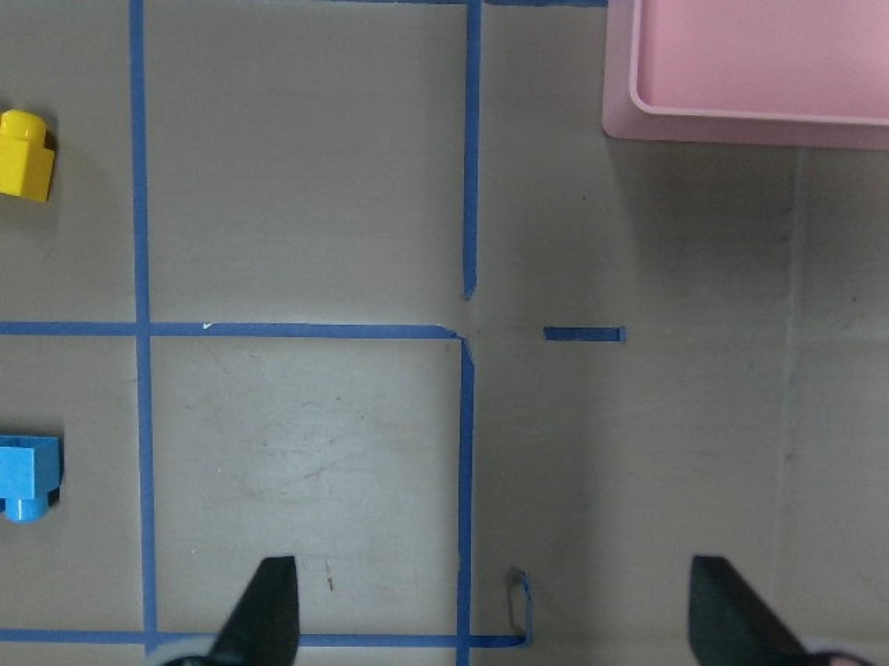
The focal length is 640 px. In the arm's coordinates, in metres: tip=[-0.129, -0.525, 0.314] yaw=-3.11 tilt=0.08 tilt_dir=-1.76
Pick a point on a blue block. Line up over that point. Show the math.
Blue block: pixel (28, 477)
Going straight down, the gripper lands at: (461, 397)
Gap right in the picture: about -0.308 m
Gap up in the picture: about -0.047 m
Picture right, in the arm's axes = (cos(yaw), sin(yaw)) = (cos(-3.11), sin(-3.11)) = (-1.000, -0.032)
Picture up, in the arm's axes = (-sin(yaw), cos(yaw)) = (0.032, -1.000)
Move = gap right * picture right + gap up * picture up = -0.308 * (-1.000, -0.032) + (-0.047) * (0.032, -1.000) = (0.306, 0.057) m
Target = tip + move = (-0.129, -0.525) + (0.306, 0.057) = (0.177, -0.468) m
Distance to move = sqrt(0.306^2 + 0.057^2) = 0.311 m
Lined up before the move (within 0.02 m)? 0.311 >= 0.02, so no
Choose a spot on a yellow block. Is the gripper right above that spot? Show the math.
Yellow block: pixel (25, 151)
Going straight down, the gripper lands at: (461, 397)
Gap right in the picture: about -0.293 m
Gap up in the picture: about 0.179 m
Picture right, in the arm's axes = (cos(yaw), sin(yaw)) = (cos(-3.11), sin(-3.11)) = (-1.000, -0.032)
Picture up, in the arm's axes = (-sin(yaw), cos(yaw)) = (0.032, -1.000)
Move = gap right * picture right + gap up * picture up = -0.293 * (-1.000, -0.032) + 0.179 * (0.032, -1.000) = (0.299, -0.170) m
Target = tip + move = (-0.129, -0.525) + (0.299, -0.170) = (0.170, -0.695) m
Distance to move = sqrt(0.299^2 + (-0.170)^2) = 0.344 m
Lined up (within 0.02 m)? 0.344 >= 0.02, so no
